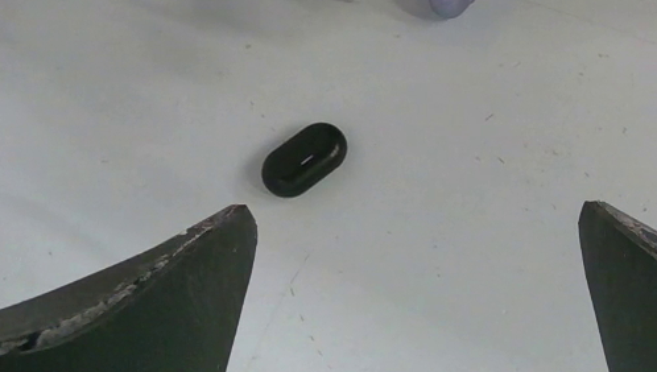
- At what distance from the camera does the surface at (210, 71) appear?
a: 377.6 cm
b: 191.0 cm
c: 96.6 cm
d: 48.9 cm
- d
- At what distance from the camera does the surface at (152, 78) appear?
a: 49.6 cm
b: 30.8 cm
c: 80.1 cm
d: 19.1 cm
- a
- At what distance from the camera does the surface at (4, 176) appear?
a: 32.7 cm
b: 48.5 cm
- b
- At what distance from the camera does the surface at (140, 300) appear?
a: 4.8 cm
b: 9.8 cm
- b
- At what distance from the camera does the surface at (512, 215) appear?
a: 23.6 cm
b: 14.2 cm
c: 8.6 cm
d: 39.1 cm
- d
